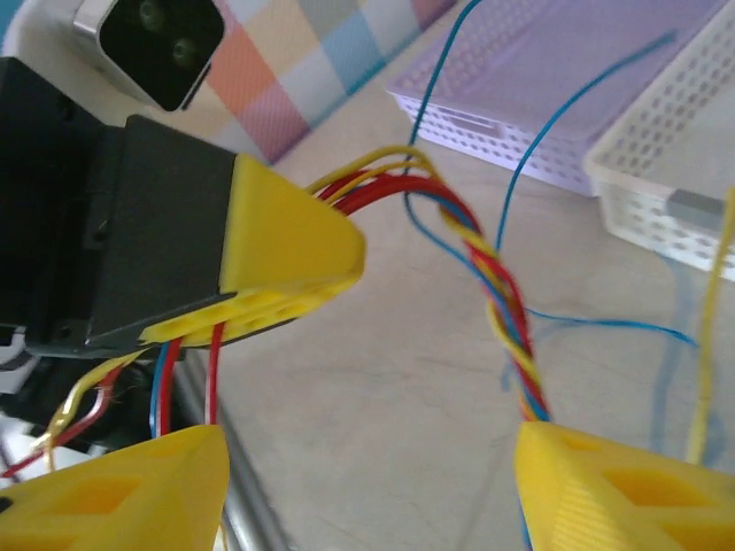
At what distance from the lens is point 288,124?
723 mm

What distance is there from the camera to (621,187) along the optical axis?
0.292 metres

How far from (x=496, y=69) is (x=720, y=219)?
15.15 inches

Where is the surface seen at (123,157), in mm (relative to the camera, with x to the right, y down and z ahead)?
(-61, -30, 114)

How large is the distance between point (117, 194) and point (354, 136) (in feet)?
1.796

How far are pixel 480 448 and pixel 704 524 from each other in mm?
276

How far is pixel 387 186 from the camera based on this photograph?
132 millimetres

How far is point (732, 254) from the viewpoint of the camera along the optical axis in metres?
0.278

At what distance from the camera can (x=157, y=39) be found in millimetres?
146

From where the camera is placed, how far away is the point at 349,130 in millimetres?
643

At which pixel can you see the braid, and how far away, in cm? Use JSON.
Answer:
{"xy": [505, 310], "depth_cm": 13.9}

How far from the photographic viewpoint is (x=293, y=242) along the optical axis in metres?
0.113

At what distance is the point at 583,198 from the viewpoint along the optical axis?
0.395 m

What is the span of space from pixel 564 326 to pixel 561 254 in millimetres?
68

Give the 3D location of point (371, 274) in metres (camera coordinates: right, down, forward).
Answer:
(0.010, -0.002, 0.461)

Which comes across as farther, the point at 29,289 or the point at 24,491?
the point at 29,289

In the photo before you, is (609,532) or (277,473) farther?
(277,473)

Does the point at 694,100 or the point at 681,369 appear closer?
the point at 681,369
